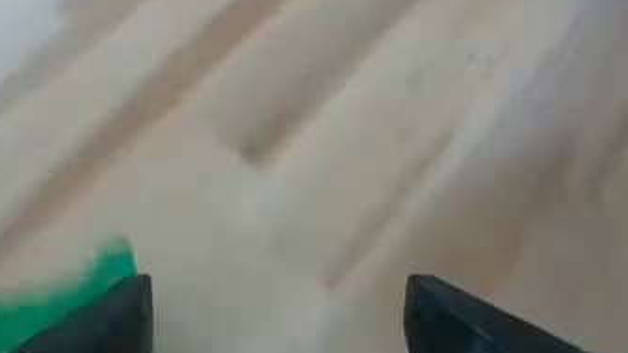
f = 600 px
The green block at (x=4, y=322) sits 0.15 metres from the camera.
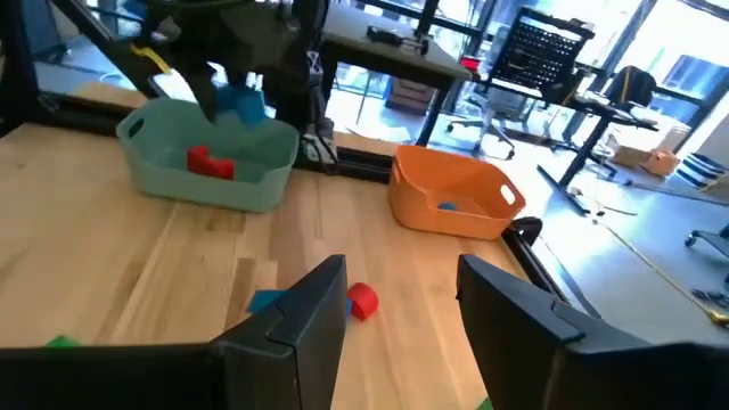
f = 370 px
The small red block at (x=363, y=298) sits 0.40 metres from the camera.
